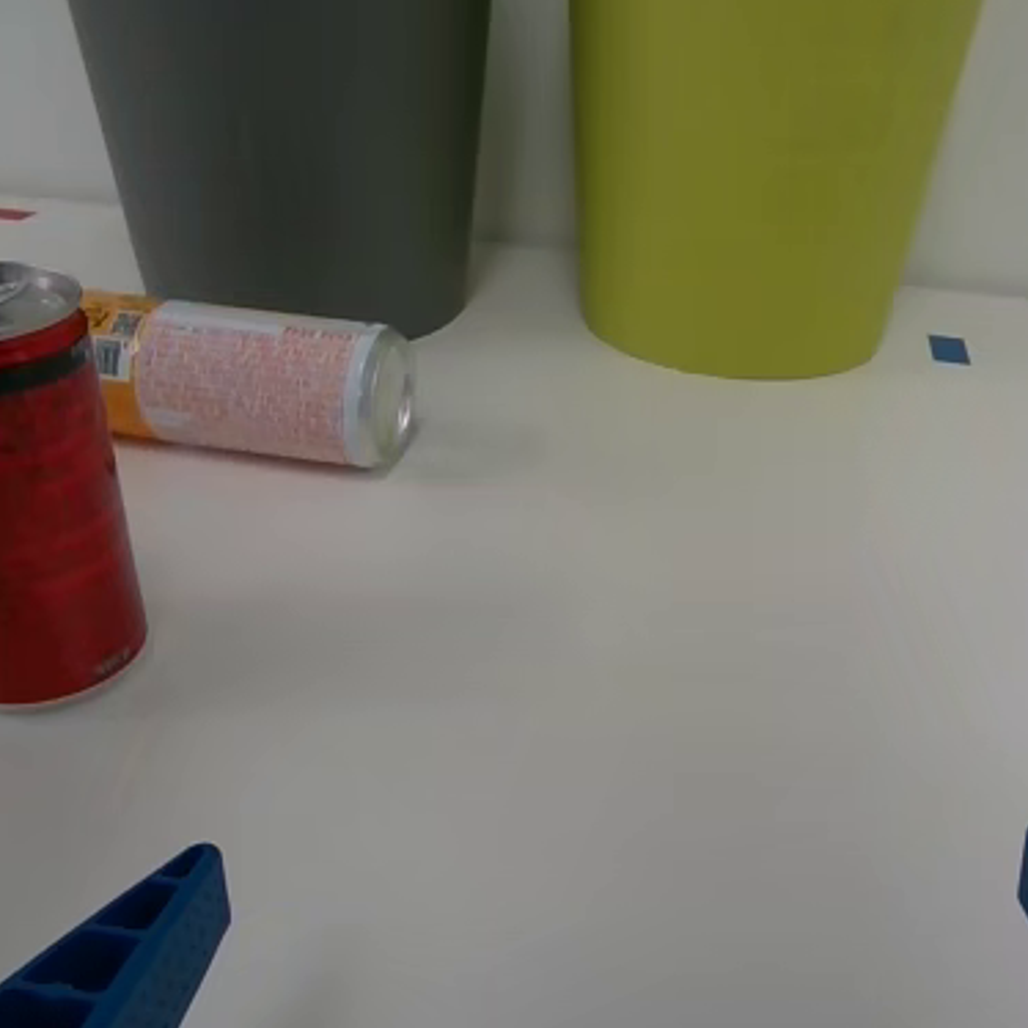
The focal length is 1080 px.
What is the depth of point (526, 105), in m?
0.61
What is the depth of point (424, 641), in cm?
31.8
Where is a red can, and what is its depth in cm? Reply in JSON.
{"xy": [53, 584], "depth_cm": 26.5}
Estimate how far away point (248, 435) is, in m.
0.39
